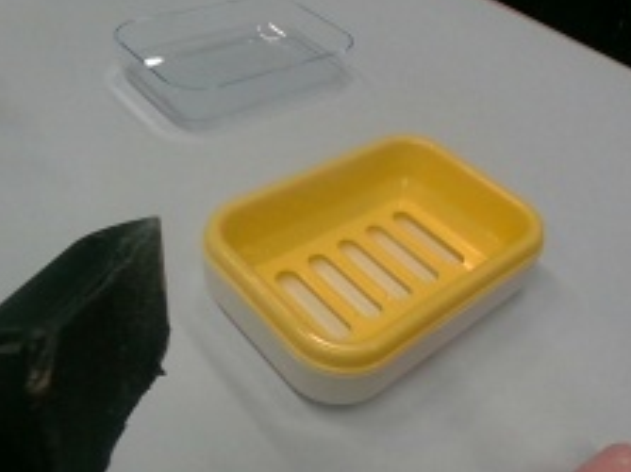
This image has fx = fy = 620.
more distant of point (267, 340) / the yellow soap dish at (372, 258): yellow soap dish at (372, 258)
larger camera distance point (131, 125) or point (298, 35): point (298, 35)
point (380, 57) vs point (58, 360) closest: point (58, 360)
